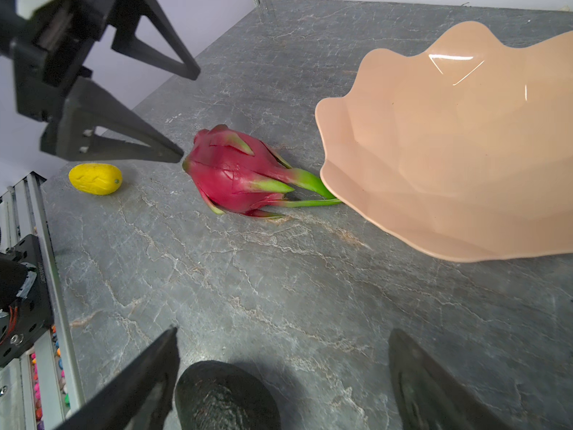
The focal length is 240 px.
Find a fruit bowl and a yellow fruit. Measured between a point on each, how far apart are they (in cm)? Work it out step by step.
Fruit bowl: pixel (475, 134), depth ≈ 25.8 cm
Yellow fruit: pixel (96, 178), depth ≈ 38.7 cm
Gap in the image plane ≈ 50.2 cm
Depth gap = 38.7 − 25.8 = 12.9 cm
Straight-line distance = √(gap in the image plane² + depth gap²) = √(50.2² + 12.9²) = 51.8 cm
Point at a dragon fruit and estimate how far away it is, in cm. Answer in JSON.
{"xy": [241, 175], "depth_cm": 24.7}
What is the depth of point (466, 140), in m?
0.26
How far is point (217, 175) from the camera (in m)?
0.25
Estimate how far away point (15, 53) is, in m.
0.13
